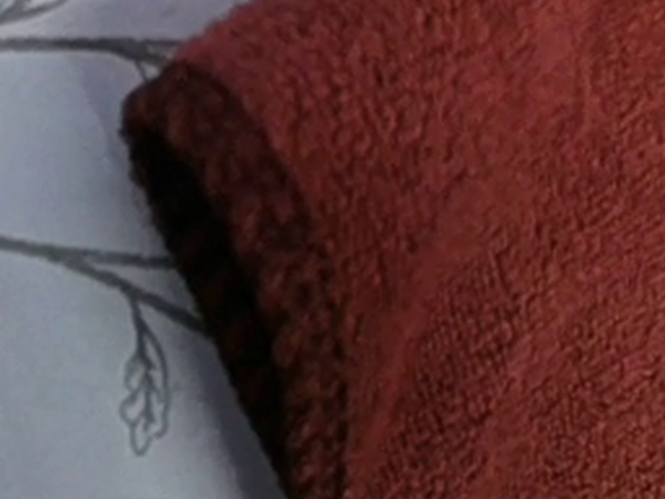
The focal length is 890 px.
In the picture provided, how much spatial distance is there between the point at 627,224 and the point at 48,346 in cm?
6.3

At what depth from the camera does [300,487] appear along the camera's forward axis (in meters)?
0.075

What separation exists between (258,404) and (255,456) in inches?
0.40

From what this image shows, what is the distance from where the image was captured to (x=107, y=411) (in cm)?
7.8

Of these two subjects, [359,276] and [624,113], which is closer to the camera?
[359,276]

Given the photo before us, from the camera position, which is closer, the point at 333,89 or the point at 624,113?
the point at 333,89

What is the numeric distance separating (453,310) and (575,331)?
0.019 metres

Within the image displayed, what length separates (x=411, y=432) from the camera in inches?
3.28

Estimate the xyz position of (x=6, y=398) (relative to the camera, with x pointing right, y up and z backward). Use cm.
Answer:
(-2.9, -1.3, -7.4)

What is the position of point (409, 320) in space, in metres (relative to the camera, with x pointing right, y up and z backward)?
(0.007, -0.006, -0.079)

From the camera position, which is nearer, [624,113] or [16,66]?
[16,66]

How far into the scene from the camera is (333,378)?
73 millimetres

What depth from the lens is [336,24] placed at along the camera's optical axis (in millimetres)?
69

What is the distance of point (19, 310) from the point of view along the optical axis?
2.89 inches

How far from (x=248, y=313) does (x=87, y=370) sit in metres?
0.016

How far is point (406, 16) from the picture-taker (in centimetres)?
7.2

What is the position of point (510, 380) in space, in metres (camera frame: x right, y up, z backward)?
(0.019, -0.013, -0.090)

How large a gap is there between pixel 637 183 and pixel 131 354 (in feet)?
0.191

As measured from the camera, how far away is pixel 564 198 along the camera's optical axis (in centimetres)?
9.0

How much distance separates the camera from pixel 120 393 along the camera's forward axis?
79mm
